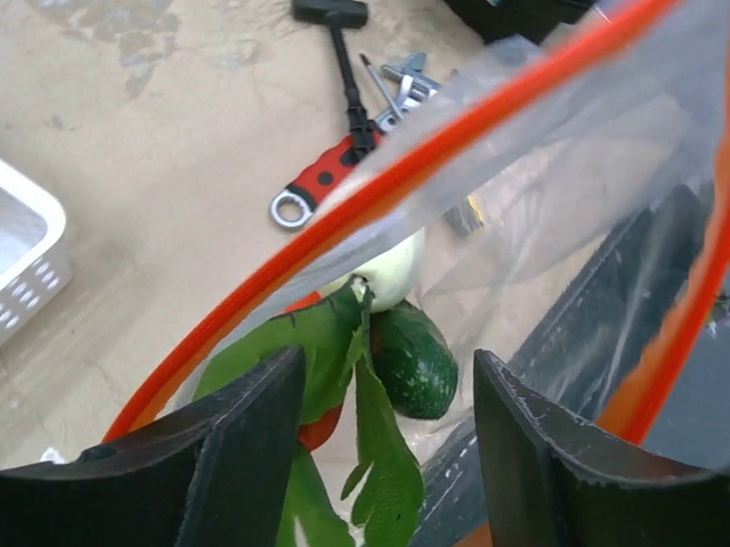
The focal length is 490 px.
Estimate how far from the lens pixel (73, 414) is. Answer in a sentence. Looking through the camera, pixel (73, 414) is about 319 millimetres away.
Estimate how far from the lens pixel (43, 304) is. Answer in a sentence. Looking through the camera, pixel (43, 304) is about 327 millimetres away.
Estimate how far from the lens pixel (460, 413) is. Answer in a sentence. Looking through the camera, pixel (460, 413) is about 398 millimetres away.
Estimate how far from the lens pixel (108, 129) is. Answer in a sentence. Looking through the camera, pixel (108, 129) is about 384 millimetres away.
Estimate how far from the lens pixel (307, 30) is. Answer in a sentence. Looking through the camera, pixel (307, 30) is about 473 millimetres away.
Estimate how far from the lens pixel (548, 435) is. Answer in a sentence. Looking through the camera, pixel (548, 435) is about 79 millimetres away.
